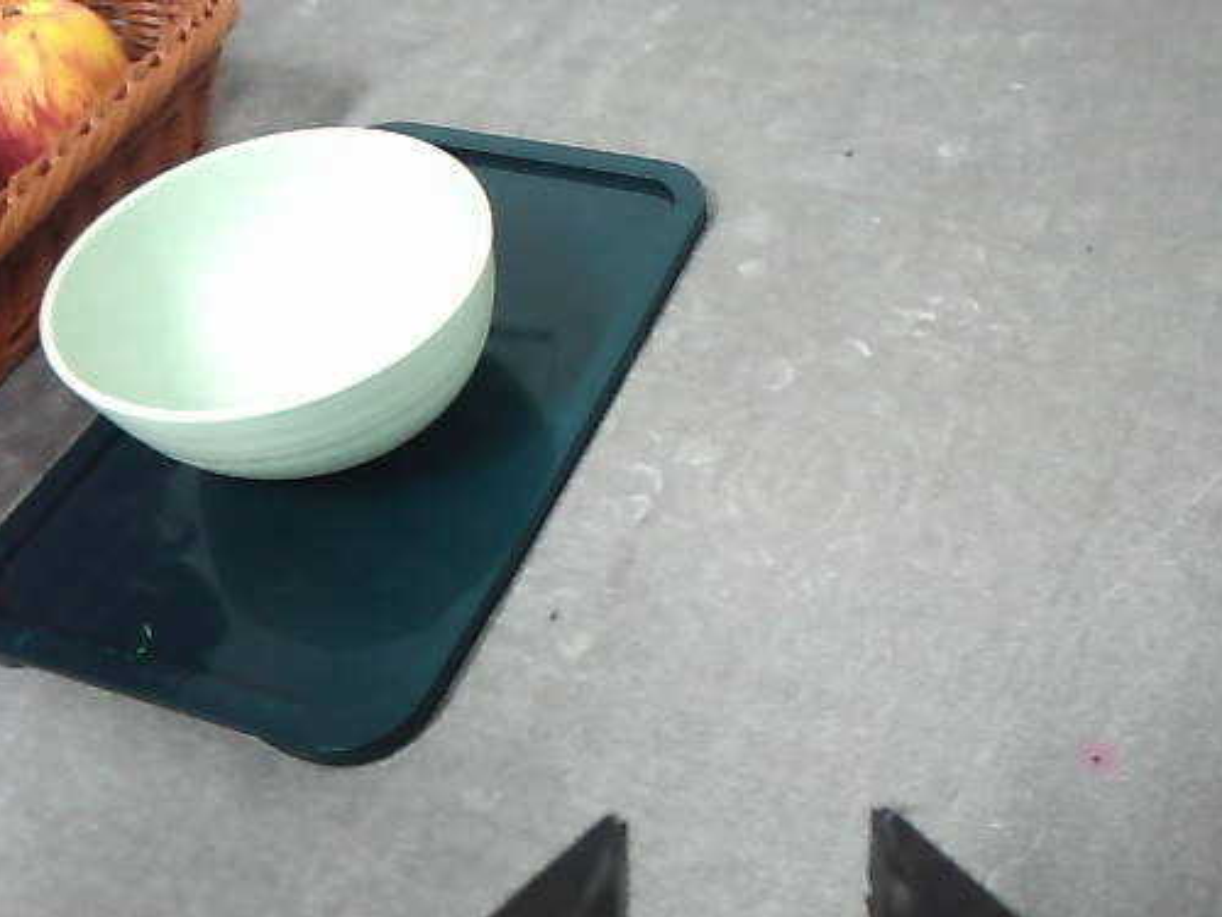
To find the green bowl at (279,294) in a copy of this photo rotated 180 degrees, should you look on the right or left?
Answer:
Right.
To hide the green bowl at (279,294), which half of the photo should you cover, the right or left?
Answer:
Left.
